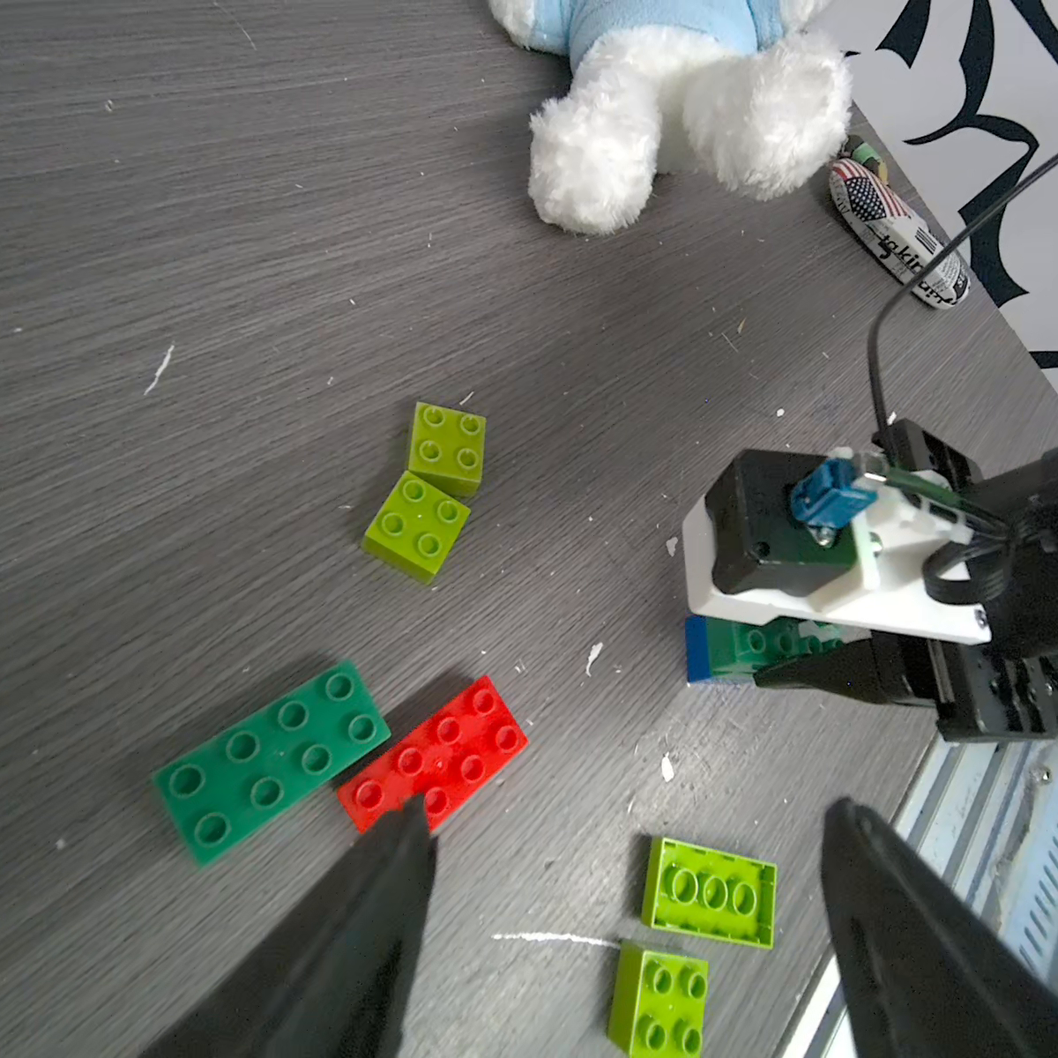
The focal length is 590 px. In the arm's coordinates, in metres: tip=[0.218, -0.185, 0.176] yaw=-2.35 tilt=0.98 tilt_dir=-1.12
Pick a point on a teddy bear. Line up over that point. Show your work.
Teddy bear: pixel (709, 85)
Going straight down, the gripper lands at: (441, 820)
Gap right in the image ≈ 0.093 m
Gap up in the image ≈ 0.345 m
Image right, in the arm's axes = (cos(yaw), sin(yaw)) = (cos(-2.35), sin(-2.35)) = (-0.703, -0.711)
Image up, in the arm's axes = (-sin(yaw), cos(yaw)) = (0.711, -0.703)
Move = gap right * image right + gap up * image up = 0.093 * (-0.703, -0.711) + 0.345 * (0.711, -0.703) = (0.180, -0.309) m
Goal = tip + move = (0.218, -0.185) + (0.180, -0.309) = (0.398, -0.494) m
Length of the move = sqrt(0.180^2 + (-0.309)^2) = 0.358 m
Lined up already (within 0.02 m)? 0.358 >= 0.02, so no
